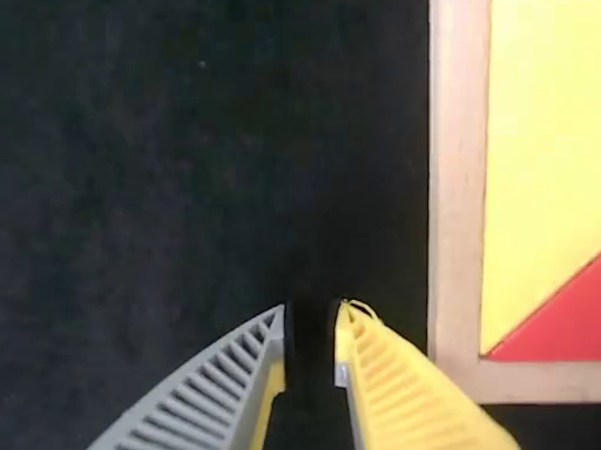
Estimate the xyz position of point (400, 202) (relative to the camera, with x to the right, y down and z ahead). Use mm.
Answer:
(24, -5, 127)

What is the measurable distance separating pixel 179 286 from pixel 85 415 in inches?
1.77

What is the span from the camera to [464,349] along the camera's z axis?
129 millimetres

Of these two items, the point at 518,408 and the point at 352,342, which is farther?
the point at 518,408

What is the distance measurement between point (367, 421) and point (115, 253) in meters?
0.075

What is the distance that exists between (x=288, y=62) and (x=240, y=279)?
53mm

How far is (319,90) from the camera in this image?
0.122m

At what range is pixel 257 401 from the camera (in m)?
0.104

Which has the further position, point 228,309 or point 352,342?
point 228,309

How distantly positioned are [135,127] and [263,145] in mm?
30

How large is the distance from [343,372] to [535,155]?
0.213ft

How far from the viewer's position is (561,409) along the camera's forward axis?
0.440 ft

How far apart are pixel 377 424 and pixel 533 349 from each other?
0.186 ft

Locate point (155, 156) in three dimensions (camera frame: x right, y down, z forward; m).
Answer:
(-0.034, -0.016, 0.127)

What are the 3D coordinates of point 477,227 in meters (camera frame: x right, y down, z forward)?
(0.041, 0.001, 0.124)

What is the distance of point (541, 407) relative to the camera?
13.4cm

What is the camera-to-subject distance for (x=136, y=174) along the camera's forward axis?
12.8cm

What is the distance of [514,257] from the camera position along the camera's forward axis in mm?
124

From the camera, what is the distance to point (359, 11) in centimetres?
11.8

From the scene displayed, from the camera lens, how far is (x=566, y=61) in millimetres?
116
